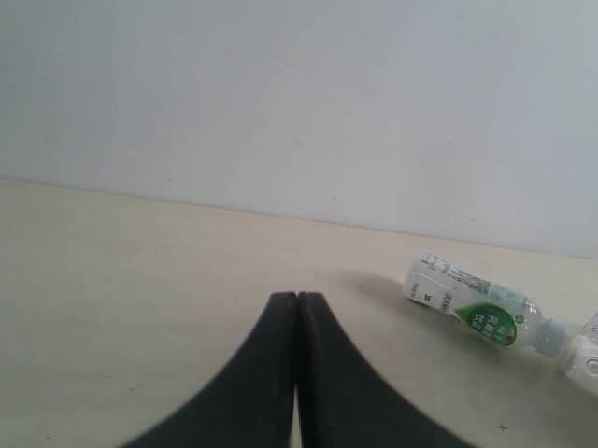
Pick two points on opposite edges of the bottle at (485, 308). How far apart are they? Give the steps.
True span ≈ 5.8 cm
Endpoints: (475, 330), (498, 285)
Span in the image = √((498 − 475)² + (330 − 285)²) = 51 px
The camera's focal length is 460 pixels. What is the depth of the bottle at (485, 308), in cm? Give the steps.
Depth = focal length × true span / span in the image = 460 × 5.8 / 51 = 52.3 cm
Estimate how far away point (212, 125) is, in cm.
64.3
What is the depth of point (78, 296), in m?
0.448
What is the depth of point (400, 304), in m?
0.564
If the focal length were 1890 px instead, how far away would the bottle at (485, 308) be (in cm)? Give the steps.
Depth = focal length × true span / span in the image = 1890 × 5.8 / 51 = 214.9 cm
